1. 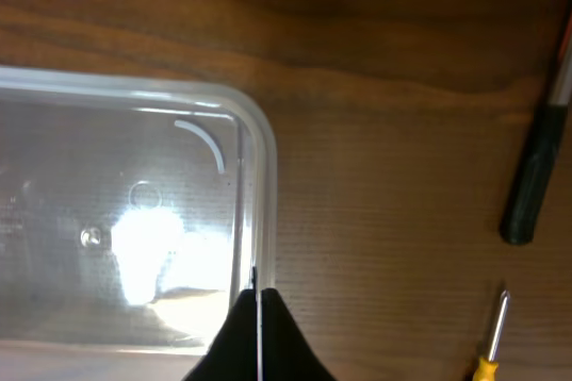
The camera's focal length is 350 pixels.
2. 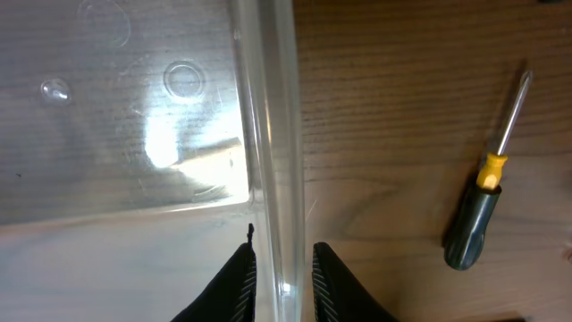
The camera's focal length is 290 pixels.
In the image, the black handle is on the right.
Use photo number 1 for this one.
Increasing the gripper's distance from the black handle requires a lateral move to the left.
